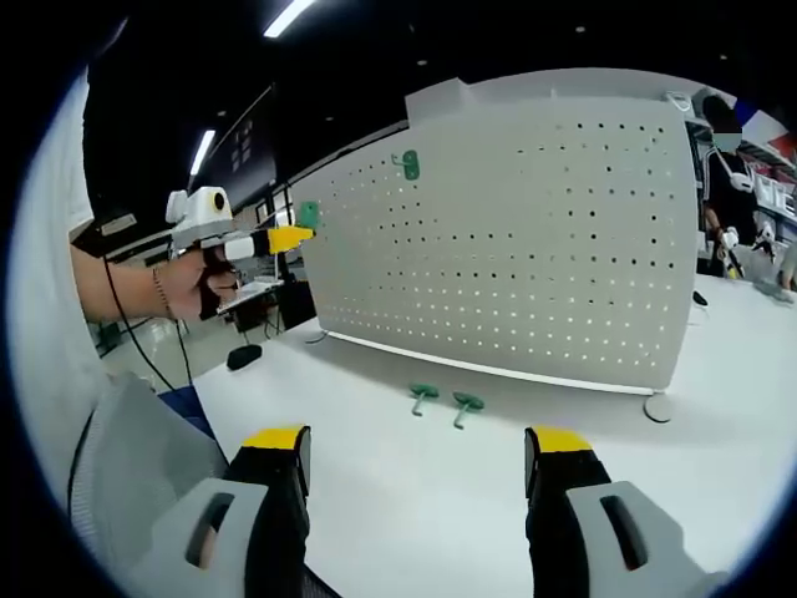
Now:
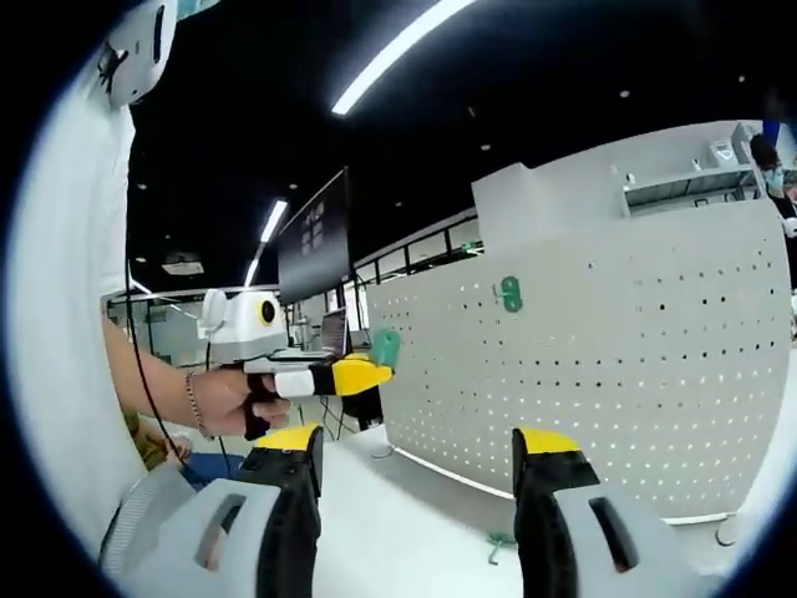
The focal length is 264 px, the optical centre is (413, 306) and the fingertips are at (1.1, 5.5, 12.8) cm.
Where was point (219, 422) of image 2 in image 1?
[181, 301]
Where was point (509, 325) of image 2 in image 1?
[410, 192]
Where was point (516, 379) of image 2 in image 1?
[420, 240]
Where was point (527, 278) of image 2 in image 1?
[424, 151]
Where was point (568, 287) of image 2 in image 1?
[459, 156]
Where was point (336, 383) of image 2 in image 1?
[271, 243]
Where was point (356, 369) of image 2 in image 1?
[286, 231]
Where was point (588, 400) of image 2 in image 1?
[491, 256]
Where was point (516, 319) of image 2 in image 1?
[415, 186]
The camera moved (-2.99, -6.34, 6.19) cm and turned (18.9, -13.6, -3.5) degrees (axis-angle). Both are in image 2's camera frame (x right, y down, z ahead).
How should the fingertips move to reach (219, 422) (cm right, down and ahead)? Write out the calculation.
Same point in image 1: (181, 301)
Lens distortion: too large to triangulate
Depth by eye ≈ 18.9 cm
Right of the camera ≈ -19.0 cm
Down from the camera ≈ 11.5 cm
From the fingertips = (right, down, depth) − fingertips = (-19.0, 11.5, 18.9) − (1.1, 5.5, 12.8) = (-20.1, 6.0, 6.1) cm
Between the fingers? no
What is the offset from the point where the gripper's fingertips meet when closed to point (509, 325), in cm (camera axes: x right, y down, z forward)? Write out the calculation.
Same point in image 1: (410, 192)
Lens distortion: too large to triangulate
Depth by eye ≈ 31.5 cm
Right of the camera ≈ 12.1 cm
Down from the camera ≈ 2.4 cm
From the fingertips = (right, down, depth) − fingertips = (12.1, 2.4, 31.5) − (1.1, 5.5, 12.8) = (11.0, -3.1, 18.7) cm
Between the fingers? no
